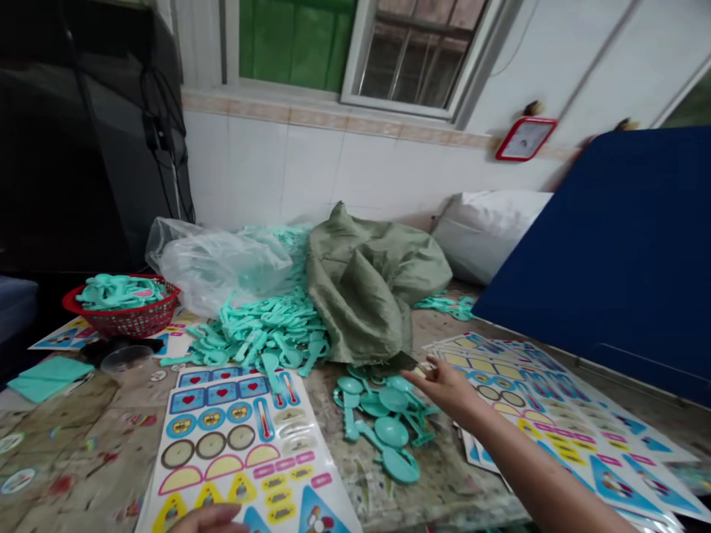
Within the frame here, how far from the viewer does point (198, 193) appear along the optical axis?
98.6 centimetres

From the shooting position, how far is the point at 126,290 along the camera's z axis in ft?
1.179

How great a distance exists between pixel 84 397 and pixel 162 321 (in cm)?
18.9

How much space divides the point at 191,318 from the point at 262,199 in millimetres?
878

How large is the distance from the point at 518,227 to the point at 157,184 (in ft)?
4.247

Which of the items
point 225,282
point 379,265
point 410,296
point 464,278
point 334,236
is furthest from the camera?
point 464,278

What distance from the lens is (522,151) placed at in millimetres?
1322

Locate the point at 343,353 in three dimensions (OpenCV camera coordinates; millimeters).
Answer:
(-23, 206, 412)

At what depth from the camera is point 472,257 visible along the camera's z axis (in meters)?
1.014

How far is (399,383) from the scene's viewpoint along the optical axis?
45.2 cm

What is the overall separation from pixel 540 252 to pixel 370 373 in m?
0.563

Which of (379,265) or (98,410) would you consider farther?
(379,265)

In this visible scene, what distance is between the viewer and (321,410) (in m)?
0.357

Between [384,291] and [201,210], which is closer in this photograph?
[384,291]

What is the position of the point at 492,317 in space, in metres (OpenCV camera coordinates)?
(0.398, 0.206, 0.804)

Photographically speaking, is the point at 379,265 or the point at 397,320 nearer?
the point at 397,320

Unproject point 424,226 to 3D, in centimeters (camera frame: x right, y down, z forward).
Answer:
(29.6, -23.7, 115.3)

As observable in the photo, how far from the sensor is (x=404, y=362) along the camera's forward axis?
0.460 meters

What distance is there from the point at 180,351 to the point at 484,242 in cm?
105.6

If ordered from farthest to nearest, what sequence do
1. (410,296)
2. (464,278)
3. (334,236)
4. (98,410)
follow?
(464,278) > (334,236) > (410,296) > (98,410)

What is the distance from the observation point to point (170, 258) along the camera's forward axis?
40.9 centimetres

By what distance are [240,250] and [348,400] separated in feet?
1.531

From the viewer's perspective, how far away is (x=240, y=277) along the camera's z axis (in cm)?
58.3
